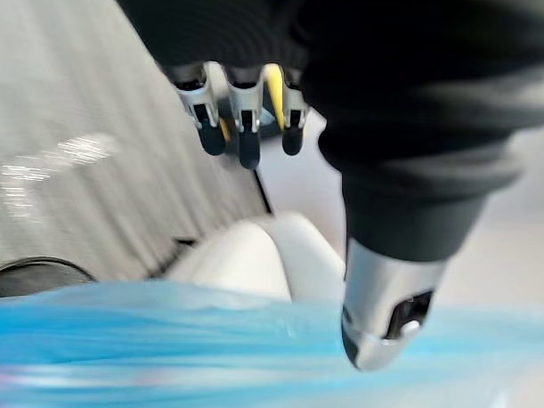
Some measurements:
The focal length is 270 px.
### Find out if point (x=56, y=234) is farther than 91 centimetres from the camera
no

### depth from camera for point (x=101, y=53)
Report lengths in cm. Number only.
90.4

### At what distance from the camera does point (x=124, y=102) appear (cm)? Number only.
94.6

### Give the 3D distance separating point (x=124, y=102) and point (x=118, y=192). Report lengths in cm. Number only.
32.0

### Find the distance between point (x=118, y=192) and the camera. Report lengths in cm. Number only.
87.2

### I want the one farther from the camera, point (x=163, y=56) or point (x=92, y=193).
point (x=92, y=193)

